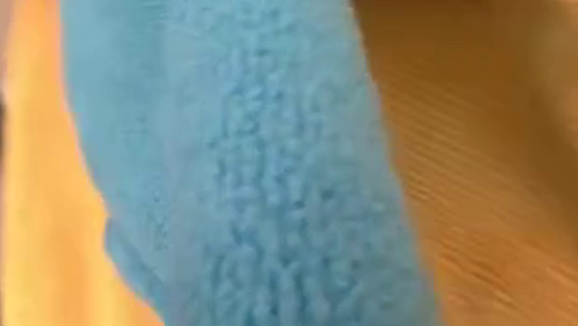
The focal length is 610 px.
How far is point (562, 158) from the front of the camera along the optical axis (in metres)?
0.118

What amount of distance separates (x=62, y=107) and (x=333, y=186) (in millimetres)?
160

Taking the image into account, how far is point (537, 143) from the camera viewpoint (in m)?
0.120

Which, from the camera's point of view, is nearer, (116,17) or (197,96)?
(197,96)

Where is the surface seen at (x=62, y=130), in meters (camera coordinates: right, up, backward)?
(-0.078, 0.011, -0.203)

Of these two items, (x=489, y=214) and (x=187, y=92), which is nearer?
(x=187, y=92)

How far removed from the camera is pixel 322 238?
0.064 metres

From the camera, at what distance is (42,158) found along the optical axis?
0.676 ft

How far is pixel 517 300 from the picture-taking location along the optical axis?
4.82 inches

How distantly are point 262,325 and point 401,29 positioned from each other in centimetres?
9.0

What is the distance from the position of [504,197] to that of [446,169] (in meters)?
0.013

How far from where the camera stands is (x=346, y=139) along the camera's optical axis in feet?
0.233

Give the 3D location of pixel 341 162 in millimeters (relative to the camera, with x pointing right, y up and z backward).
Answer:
(6, 0, -69)

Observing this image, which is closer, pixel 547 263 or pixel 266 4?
pixel 266 4

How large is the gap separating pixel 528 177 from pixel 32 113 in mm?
162

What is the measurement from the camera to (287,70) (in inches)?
2.93

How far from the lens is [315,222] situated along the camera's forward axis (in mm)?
65

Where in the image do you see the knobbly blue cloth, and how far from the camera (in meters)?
[262,248], 0.064 meters
